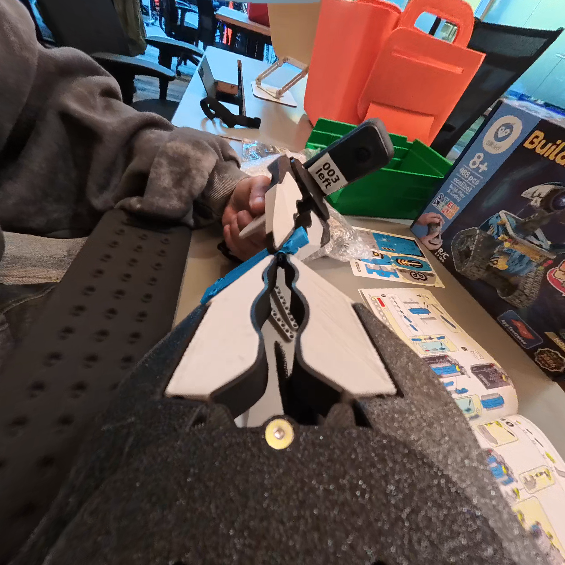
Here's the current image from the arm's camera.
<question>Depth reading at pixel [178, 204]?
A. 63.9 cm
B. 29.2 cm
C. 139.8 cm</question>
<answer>B.</answer>
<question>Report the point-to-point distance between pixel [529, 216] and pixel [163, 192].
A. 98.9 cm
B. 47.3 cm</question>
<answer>B.</answer>
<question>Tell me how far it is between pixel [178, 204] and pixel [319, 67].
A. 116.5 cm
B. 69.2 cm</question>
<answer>B.</answer>
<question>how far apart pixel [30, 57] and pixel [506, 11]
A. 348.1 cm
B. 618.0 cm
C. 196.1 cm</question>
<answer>B.</answer>
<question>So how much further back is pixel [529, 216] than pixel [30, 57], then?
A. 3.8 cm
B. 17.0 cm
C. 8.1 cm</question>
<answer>C.</answer>
